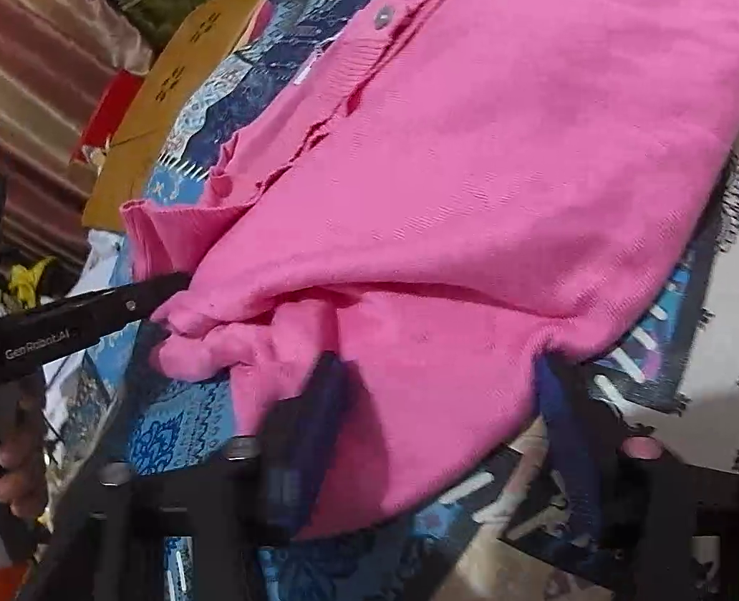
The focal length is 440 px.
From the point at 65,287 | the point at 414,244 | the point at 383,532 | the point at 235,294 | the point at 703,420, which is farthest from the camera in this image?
the point at 65,287

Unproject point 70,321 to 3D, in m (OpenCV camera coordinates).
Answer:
(-0.124, 0.012, 0.152)

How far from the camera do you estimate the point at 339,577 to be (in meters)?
0.10

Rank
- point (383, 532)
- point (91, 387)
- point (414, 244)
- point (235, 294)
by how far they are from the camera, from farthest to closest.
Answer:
point (91, 387) → point (235, 294) → point (414, 244) → point (383, 532)

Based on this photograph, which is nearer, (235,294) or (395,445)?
(395,445)

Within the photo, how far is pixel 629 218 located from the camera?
102 mm

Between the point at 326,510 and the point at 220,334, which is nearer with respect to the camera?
the point at 326,510

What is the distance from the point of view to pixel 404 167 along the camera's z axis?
0.14m

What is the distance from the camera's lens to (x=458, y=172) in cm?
13.2

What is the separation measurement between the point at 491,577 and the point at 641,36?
16.9 centimetres

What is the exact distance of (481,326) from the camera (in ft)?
0.39

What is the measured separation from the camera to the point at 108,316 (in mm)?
177

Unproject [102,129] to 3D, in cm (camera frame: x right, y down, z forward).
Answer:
(-66.5, -38.4, 87.3)

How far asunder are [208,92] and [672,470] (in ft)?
1.50

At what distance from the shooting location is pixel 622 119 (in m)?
0.11

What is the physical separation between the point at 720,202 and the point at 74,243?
1.77 meters

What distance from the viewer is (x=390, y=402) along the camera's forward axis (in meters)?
0.12

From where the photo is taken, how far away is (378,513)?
10.7 centimetres

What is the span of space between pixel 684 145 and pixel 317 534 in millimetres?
151

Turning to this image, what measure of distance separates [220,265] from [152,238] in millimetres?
68

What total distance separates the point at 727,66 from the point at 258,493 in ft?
0.57

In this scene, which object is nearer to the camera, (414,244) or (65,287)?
(414,244)

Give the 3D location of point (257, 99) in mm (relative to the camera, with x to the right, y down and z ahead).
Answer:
(-100, -166, 341)
